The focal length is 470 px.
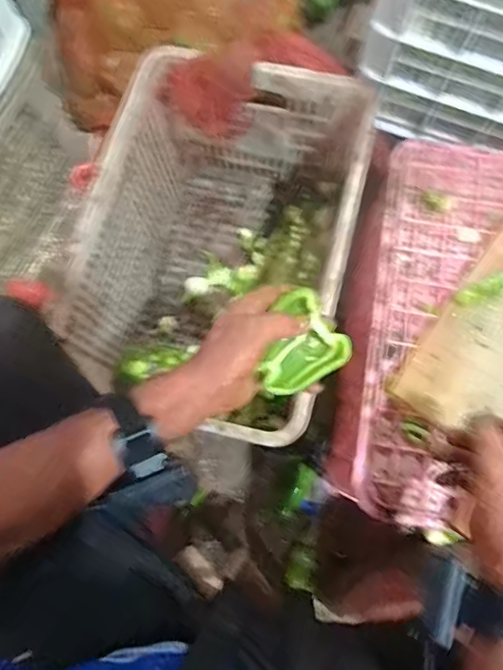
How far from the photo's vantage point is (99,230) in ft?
2.126

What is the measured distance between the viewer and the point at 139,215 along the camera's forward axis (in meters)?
0.797

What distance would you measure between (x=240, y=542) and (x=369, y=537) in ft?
0.694

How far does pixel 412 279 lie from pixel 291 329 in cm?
29.2

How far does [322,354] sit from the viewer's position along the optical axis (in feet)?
1.474

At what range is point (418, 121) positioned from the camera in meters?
0.752

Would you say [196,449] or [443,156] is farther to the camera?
[196,449]

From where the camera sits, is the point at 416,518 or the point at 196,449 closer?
the point at 416,518

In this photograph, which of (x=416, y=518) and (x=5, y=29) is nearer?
(x=416, y=518)

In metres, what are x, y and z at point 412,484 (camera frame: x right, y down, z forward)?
(0.194, 0.181, 0.566)

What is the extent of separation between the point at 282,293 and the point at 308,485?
1.544 feet

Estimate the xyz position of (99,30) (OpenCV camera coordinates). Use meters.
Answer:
(-0.294, -0.588, 0.905)

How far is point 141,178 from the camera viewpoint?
0.759m

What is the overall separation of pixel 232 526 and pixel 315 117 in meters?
0.675

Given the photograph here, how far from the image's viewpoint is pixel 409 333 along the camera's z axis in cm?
60.1

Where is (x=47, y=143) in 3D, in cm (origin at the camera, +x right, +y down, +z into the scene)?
(-35.6, -33.5, 81.7)

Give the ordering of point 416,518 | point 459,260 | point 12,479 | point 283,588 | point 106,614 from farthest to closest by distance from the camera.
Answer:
point 283,588
point 459,260
point 416,518
point 106,614
point 12,479

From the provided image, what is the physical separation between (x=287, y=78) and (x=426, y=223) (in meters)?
0.291

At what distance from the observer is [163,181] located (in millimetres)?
841

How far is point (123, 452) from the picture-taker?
0.367 meters

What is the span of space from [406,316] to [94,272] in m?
0.444

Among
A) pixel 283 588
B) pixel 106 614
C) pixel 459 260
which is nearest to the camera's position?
pixel 106 614

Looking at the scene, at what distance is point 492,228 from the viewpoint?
62.8 cm
